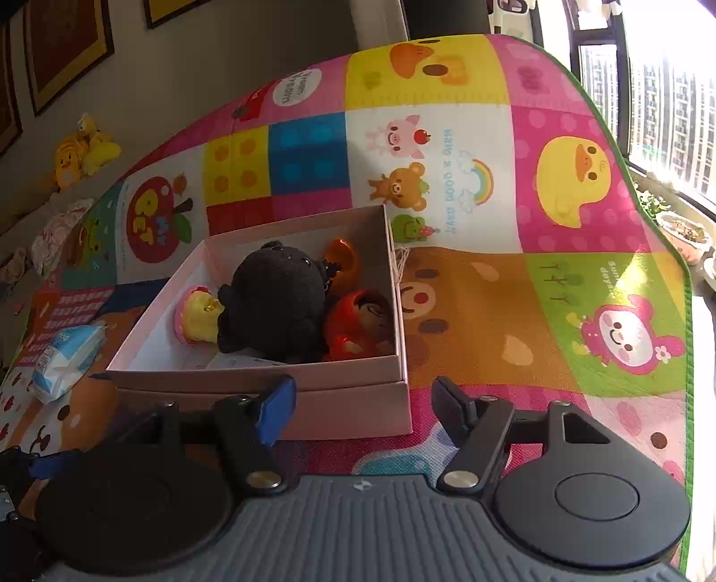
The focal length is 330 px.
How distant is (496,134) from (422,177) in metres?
0.107

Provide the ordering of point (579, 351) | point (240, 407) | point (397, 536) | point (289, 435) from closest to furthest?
point (397, 536), point (240, 407), point (289, 435), point (579, 351)

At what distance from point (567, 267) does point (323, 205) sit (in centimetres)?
29.8

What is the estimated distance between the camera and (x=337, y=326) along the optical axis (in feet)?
0.702

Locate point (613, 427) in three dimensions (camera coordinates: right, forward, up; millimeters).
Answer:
(189, 186, -94)

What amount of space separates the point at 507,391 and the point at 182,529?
206 millimetres

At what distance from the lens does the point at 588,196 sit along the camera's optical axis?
0.343 meters

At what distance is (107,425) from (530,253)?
47.3 centimetres

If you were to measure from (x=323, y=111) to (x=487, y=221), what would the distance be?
0.787ft

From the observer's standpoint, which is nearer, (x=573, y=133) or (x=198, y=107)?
(x=573, y=133)

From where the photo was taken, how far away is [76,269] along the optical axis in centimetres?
45.6

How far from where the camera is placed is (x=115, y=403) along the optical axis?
0.241 m

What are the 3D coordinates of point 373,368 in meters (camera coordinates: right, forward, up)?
(0.005, 0.156, -0.031)

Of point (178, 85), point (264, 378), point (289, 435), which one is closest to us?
point (264, 378)

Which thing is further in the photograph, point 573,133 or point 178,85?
point 178,85

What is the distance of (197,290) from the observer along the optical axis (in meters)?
0.279

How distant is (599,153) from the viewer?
319 millimetres

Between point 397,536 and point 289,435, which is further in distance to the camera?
point 289,435

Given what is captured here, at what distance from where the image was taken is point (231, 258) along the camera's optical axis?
1.094 ft

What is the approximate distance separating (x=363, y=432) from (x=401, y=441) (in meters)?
0.024

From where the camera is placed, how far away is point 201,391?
0.151 m

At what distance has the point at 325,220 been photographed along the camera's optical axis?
1.026 ft

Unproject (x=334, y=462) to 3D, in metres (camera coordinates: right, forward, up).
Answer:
(-0.016, 0.183, -0.095)
